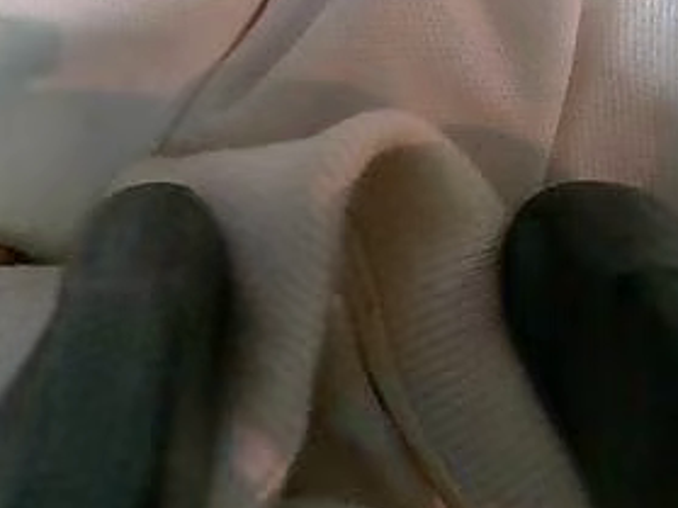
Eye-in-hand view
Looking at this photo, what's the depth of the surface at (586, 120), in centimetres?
10.6 cm.
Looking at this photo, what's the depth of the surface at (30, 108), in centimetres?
11.6 cm.
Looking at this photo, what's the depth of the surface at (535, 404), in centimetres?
9.8 cm.
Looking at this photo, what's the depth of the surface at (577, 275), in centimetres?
8.6 cm.
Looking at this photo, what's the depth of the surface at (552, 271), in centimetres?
9.1 cm.
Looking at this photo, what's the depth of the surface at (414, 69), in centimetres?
10.8 cm.
